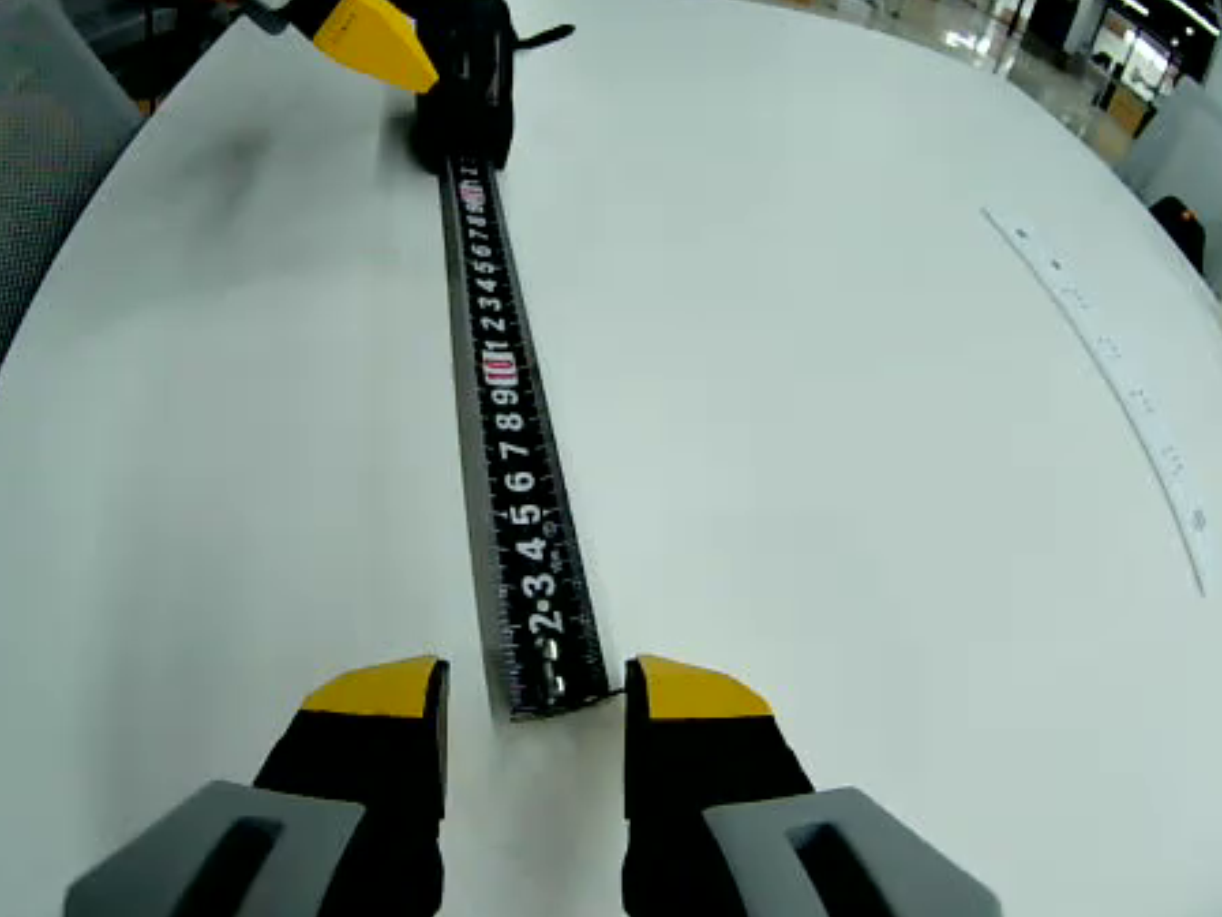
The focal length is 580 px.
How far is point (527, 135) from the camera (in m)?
0.292
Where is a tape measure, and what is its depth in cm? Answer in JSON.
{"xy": [546, 629], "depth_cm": 12.9}
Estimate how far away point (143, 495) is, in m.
0.152
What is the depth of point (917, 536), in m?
0.162
